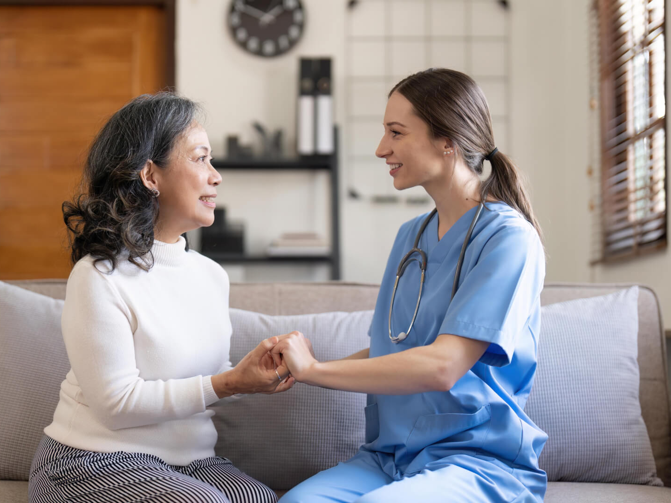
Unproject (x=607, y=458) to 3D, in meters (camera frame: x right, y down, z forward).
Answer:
(0.59, 0.45, 1.63)

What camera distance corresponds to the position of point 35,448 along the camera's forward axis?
1612 millimetres

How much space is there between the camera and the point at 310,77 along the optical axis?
3.60 meters

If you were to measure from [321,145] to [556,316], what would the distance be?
2.00 metres

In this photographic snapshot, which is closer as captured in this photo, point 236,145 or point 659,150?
point 659,150

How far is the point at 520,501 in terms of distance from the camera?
1.25m

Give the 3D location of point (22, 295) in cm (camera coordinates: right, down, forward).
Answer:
(-73, 10, 175)

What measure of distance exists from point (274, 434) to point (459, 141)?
0.74m

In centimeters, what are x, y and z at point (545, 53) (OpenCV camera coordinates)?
(105, -99, 378)

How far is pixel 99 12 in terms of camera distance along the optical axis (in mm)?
3783

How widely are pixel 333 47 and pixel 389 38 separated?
283mm

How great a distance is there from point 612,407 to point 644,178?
1.40 m

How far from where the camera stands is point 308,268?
373 centimetres

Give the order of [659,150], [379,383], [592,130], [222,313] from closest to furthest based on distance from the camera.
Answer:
[379,383] → [222,313] → [659,150] → [592,130]

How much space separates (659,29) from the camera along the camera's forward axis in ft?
8.70

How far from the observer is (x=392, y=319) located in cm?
146

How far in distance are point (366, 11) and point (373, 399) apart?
274cm

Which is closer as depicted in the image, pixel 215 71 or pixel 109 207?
pixel 109 207

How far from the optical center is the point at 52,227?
12.4ft

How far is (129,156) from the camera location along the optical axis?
1.43m

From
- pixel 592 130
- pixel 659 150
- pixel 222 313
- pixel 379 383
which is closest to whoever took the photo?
pixel 379 383

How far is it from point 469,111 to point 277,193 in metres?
2.40

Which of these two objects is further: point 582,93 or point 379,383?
point 582,93
